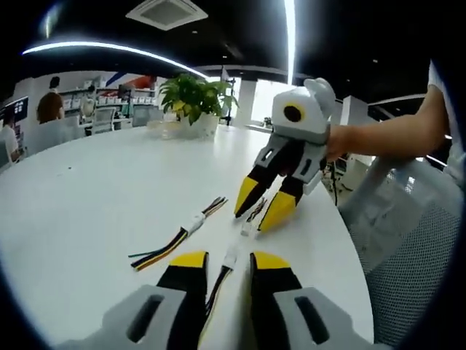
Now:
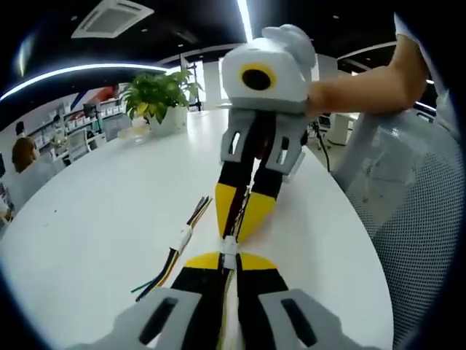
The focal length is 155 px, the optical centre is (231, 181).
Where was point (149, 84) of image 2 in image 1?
[191, 85]
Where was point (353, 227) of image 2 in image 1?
[349, 254]
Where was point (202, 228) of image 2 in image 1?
[214, 221]
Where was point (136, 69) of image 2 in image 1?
[178, 68]
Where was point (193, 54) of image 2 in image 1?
[234, 68]
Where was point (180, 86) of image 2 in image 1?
[218, 96]
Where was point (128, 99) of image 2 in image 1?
[167, 93]
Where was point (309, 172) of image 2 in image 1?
[318, 202]
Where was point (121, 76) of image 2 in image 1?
[162, 69]
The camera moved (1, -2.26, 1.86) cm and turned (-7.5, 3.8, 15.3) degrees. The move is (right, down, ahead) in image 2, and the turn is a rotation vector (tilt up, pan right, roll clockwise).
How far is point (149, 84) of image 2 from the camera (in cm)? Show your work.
Same point in image 1: (191, 85)
Lens distortion: too large to triangulate
Estimated depth ≈ 48.4 cm
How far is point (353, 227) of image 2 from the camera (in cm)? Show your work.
Same point in image 1: (349, 254)
Lens distortion: too large to triangulate
Estimated depth ≈ 13.9 cm
